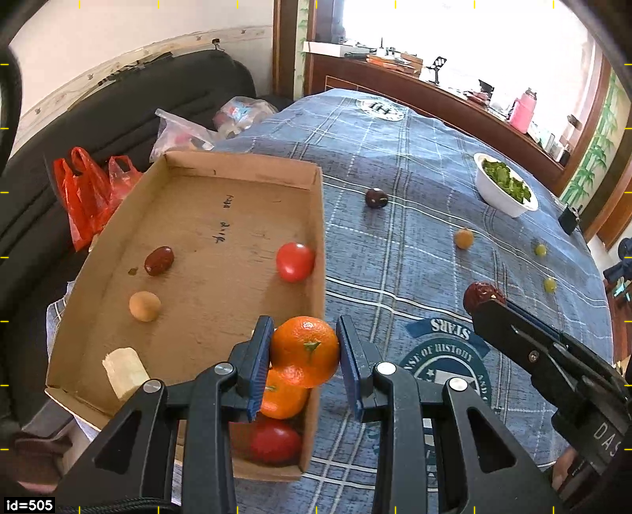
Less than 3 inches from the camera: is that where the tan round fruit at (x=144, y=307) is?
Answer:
no
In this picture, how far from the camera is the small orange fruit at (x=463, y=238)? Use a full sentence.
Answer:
The estimated depth of the small orange fruit at (x=463, y=238) from the camera is 9.9 inches.
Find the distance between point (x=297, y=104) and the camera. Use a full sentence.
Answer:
Point (x=297, y=104) sits 18.6 inches from the camera.
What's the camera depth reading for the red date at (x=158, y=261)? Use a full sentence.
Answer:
The estimated depth of the red date at (x=158, y=261) from the camera is 7.4 inches.
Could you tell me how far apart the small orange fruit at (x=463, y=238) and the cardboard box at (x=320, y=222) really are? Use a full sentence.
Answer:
Measured in 3D, the distance from the small orange fruit at (x=463, y=238) to the cardboard box at (x=320, y=222) is 7.2 inches.
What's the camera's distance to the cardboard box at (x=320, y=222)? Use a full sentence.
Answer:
From the lens, the cardboard box at (x=320, y=222) is about 8.7 inches away.
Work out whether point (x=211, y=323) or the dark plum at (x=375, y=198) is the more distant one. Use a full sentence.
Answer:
When point (x=211, y=323) and the dark plum at (x=375, y=198) are compared by camera distance, the farther is the dark plum at (x=375, y=198).
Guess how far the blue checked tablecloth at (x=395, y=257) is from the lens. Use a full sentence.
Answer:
The camera sees the blue checked tablecloth at (x=395, y=257) at a depth of 9.6 inches.
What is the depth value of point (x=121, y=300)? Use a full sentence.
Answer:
The camera sees point (x=121, y=300) at a depth of 6.9 inches.
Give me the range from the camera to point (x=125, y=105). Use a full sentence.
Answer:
The depth of point (x=125, y=105) is 24.4 inches.
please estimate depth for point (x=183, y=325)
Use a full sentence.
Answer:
From the viewpoint of this photo, point (x=183, y=325) is 6.9 inches away.
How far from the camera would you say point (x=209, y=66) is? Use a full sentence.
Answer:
The estimated depth of point (x=209, y=66) from the camera is 31.0 inches.
